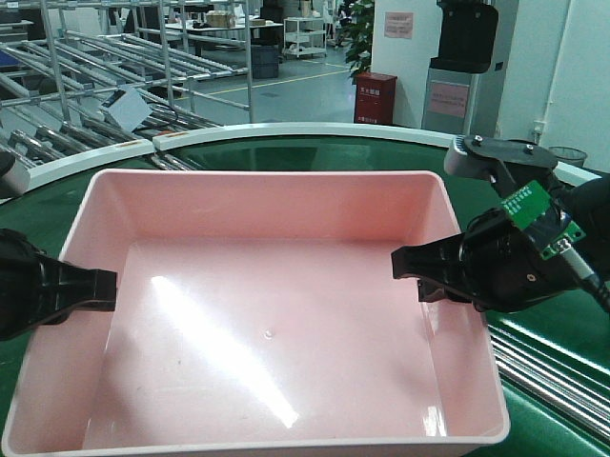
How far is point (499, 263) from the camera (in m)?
0.314
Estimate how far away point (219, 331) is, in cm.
44.1
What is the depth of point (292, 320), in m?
0.452
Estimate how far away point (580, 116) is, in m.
3.111
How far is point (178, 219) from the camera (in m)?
0.479
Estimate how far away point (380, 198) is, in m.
0.465
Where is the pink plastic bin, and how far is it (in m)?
(255, 310), 0.457 m
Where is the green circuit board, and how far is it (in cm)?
(529, 208), 28.0 cm
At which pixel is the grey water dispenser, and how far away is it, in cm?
(463, 91), 327.5 cm
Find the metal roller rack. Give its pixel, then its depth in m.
(70, 92), 2.186 m
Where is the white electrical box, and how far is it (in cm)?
(124, 106), 196.7 cm
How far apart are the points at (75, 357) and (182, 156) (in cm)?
132.5
